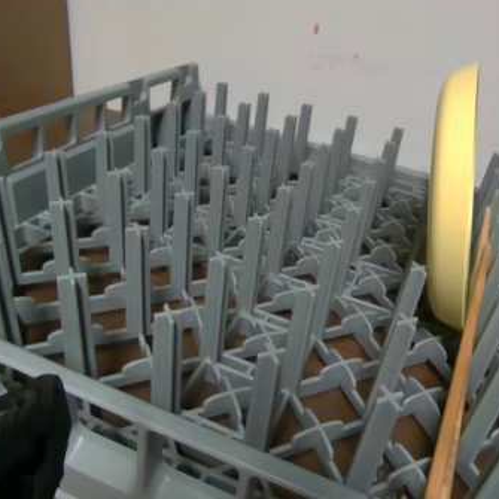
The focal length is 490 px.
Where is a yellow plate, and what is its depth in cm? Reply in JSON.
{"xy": [453, 143], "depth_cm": 25.8}
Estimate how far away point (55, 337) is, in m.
0.291
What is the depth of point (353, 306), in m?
0.368
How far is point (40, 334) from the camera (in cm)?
31.3
